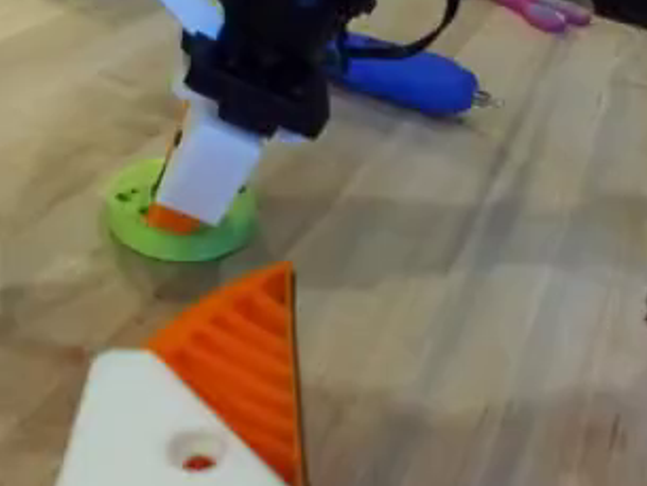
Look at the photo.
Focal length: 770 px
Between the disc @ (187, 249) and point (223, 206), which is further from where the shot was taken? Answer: The disc @ (187, 249).
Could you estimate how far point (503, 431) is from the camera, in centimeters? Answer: Roughly 37.8 centimeters.
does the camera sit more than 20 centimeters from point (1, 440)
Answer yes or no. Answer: Yes.
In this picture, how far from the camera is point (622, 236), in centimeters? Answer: Roughly 53.9 centimeters.
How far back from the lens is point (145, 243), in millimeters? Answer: Roughly 433 millimeters.
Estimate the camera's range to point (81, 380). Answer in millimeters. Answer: Roughly 360 millimeters.
